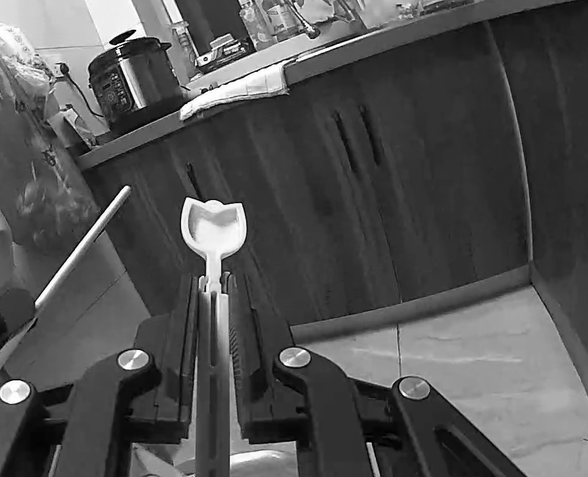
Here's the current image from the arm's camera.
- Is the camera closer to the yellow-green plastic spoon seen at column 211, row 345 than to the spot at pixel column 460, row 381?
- yes
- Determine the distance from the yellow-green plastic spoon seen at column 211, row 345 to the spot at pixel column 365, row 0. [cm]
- ~136.0 cm
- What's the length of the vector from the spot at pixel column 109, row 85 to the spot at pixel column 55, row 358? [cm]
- ~79.4 cm
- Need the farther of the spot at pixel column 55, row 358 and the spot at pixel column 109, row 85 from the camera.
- the spot at pixel column 109, row 85
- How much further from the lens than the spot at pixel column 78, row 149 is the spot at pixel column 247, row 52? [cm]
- ~36.8 cm
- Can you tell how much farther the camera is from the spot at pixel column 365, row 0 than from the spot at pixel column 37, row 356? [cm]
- ~37.4 cm
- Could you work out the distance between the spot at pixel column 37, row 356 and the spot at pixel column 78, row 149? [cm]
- ~61.2 cm
